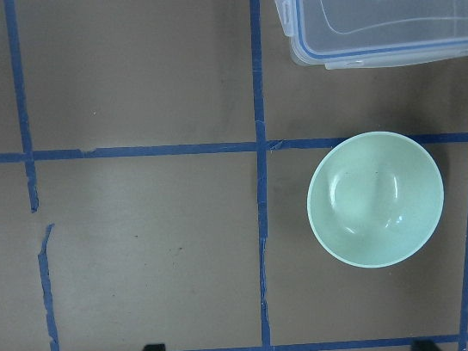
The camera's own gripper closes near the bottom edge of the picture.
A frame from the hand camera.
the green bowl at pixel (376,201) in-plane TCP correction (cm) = right 12.1 and up 3.1
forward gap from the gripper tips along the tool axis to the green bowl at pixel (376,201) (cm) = 29.3
